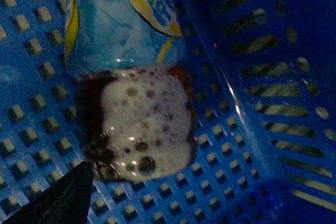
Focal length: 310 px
With the gripper as reference, the drink near [132, 64] sits to the left.
Relative to where the gripper currently aims, the basket near [288, 18] lies 4 centimetres to the right and 3 centimetres up.
The tool-frame vertical offset from the gripper line to the drink near [132, 64] comes out to 2 centimetres up.
